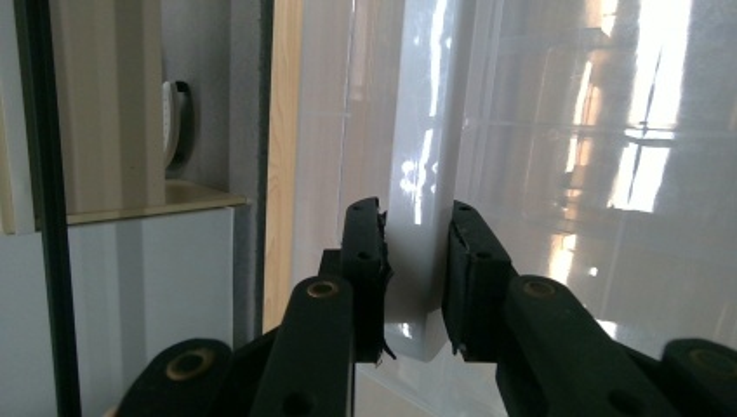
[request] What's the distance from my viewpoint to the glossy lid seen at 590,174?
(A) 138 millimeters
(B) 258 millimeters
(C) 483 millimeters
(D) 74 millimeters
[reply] B
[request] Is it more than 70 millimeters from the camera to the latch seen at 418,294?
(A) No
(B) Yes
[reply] B
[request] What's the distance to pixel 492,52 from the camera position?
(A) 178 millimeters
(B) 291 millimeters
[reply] B
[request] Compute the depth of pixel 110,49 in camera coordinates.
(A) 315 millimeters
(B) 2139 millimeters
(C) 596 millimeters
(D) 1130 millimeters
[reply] D
